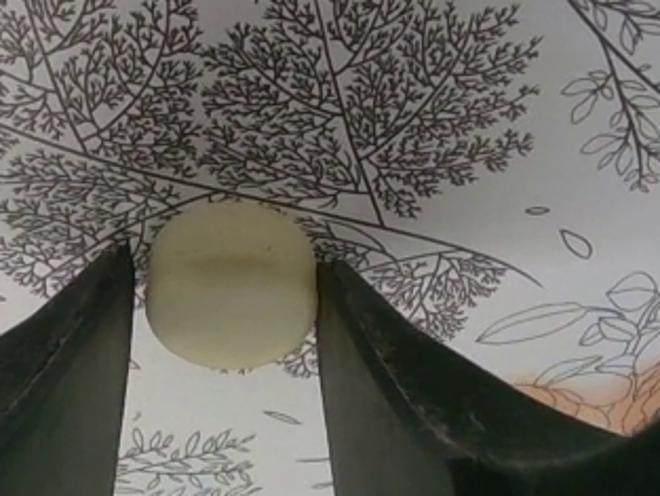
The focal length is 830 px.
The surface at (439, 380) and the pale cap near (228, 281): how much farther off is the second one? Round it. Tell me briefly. 0.05 metres.
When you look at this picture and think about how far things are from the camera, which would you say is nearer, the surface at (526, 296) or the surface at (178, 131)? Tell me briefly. The surface at (178, 131) is in front.
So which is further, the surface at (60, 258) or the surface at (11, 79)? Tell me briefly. I think the surface at (60, 258).
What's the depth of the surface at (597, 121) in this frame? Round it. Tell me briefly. About 0.14 metres from the camera.
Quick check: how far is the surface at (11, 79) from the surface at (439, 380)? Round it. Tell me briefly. Looks like 0.08 metres.
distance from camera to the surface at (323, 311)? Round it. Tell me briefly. Roughly 0.14 metres from the viewpoint.
